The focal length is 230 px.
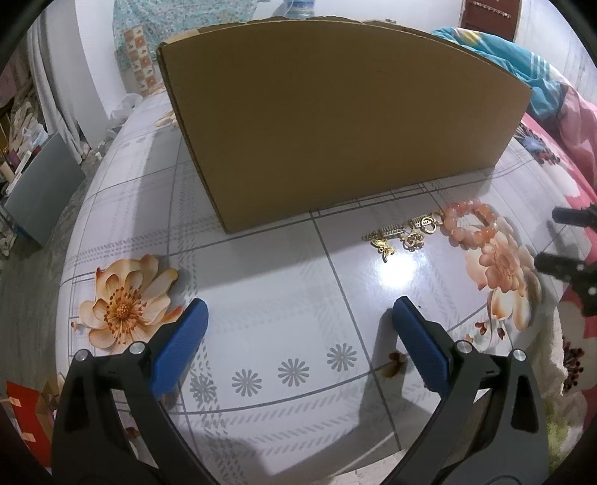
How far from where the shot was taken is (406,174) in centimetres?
14.7

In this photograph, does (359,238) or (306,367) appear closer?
(306,367)

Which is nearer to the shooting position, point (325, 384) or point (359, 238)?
point (325, 384)

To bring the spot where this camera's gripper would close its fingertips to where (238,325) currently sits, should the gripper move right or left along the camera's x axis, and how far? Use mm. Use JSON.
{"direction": "left", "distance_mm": 32}

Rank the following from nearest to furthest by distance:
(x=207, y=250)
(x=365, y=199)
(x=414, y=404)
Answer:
1. (x=414, y=404)
2. (x=207, y=250)
3. (x=365, y=199)

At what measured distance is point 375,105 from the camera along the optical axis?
0.298 ft

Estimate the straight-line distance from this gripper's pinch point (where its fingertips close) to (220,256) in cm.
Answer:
5.3

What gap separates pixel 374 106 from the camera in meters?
0.091

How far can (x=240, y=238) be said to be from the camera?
5.47 inches

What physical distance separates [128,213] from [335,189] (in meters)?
0.165

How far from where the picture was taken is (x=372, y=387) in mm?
92

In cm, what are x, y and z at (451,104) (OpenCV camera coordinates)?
(9.1, -8.0, 9.8)

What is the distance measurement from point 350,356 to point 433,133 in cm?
14.1

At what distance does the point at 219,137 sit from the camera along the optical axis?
8.3 centimetres

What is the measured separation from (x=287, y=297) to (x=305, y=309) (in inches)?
0.46

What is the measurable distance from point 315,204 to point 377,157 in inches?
1.90

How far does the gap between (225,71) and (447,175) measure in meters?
0.192

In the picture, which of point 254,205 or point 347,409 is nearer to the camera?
point 347,409

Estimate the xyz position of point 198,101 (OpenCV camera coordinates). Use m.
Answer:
(-0.037, -0.050, 0.067)

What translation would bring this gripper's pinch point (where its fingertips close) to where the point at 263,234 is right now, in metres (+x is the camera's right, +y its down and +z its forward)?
(-0.022, -0.037, 0.010)

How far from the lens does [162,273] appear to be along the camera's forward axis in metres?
0.125

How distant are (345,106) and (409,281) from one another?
0.101 metres

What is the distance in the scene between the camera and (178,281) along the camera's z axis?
123 millimetres

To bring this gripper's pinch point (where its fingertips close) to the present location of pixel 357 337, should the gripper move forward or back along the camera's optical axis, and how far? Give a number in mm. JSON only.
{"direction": "back", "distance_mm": 23}

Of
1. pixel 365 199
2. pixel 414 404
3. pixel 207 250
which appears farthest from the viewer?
pixel 365 199

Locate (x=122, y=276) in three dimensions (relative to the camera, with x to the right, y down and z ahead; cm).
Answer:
(-12.1, 2.6, 12.0)

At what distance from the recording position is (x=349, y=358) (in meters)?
0.101
